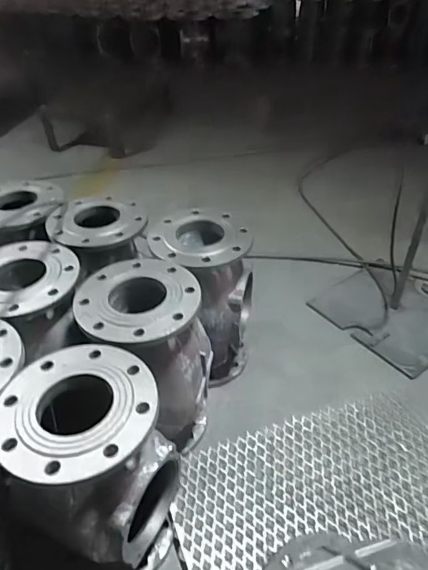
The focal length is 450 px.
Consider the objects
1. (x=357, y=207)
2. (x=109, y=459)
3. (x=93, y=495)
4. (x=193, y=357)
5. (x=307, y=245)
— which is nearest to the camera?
(x=109, y=459)

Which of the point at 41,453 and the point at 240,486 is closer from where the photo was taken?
the point at 41,453

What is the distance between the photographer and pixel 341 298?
1347mm

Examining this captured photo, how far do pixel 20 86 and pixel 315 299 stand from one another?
6.036 ft

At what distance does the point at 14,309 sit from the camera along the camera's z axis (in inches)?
30.18

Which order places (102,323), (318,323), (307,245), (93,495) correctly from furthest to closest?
(307,245) > (318,323) > (102,323) > (93,495)

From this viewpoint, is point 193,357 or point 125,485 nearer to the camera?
point 125,485

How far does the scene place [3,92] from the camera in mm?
2236

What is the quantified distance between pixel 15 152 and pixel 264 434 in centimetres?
197.5

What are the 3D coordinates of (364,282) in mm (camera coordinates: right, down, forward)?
(467, -9, 1393)

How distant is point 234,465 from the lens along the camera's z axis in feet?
2.953

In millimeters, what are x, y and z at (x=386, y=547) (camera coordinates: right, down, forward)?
(211, 322, 549)

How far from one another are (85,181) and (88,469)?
6.093ft

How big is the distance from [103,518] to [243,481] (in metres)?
0.347

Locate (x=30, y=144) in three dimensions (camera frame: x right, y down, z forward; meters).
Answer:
(-0.910, -0.696, 2.224)

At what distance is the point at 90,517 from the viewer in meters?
0.611

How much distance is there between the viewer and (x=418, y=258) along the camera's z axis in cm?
162.1

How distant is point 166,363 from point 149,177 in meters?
1.549

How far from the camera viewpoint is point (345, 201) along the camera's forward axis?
6.017 feet

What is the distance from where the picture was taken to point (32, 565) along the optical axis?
756 millimetres

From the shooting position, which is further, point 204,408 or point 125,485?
point 204,408

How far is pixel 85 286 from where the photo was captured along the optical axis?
80.5 centimetres

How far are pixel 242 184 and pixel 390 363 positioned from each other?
1125 mm
